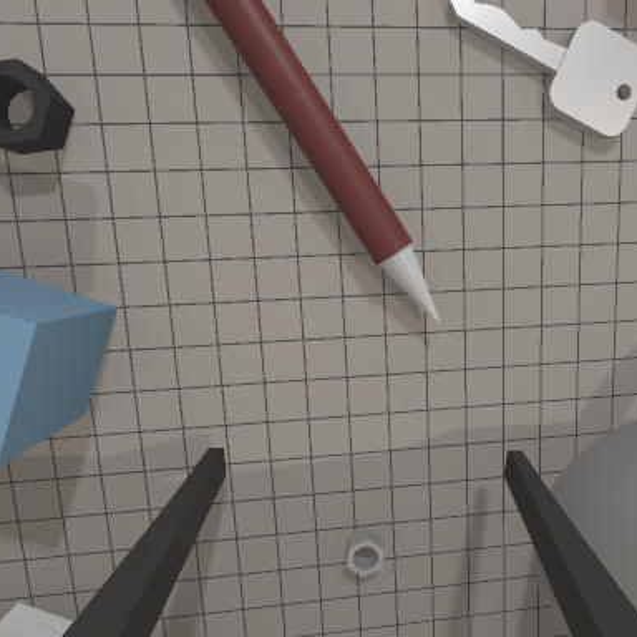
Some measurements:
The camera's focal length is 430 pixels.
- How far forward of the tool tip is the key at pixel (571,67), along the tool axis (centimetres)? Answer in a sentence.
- The forward offset of the key at pixel (571,67) from the gripper's fingertips along the gripper's axis is 3.0 cm.
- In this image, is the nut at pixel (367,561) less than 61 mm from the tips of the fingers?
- yes
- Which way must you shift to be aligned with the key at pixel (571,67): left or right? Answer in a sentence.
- In this image, the key at pixel (571,67) sits on the gripper's right.
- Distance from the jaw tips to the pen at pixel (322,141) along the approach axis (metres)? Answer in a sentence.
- The forward distance from the fingertips along the gripper's pointing direction to the pen at pixel (322,141) is 0.014 m.
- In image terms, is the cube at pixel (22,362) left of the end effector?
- yes
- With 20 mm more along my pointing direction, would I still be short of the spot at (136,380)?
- no
